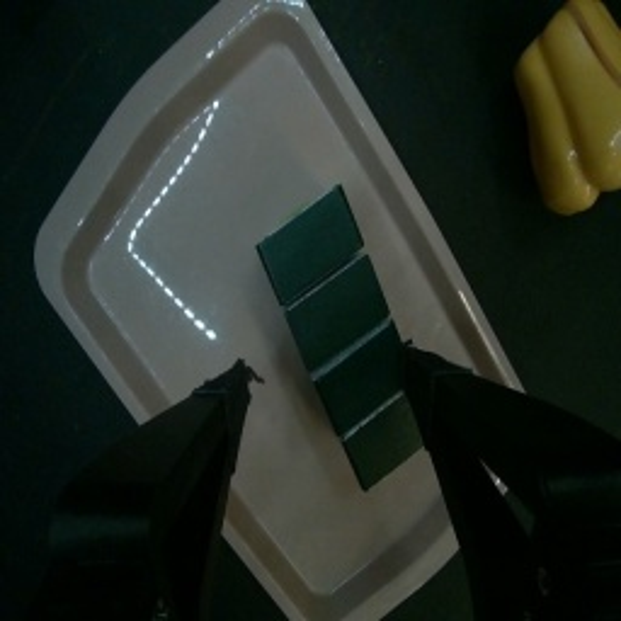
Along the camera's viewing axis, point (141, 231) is 0.182 metres out.
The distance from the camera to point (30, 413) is 0.191 metres.
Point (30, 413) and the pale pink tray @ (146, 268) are 0.083 metres apart.
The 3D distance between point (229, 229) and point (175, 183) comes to 0.029 metres.
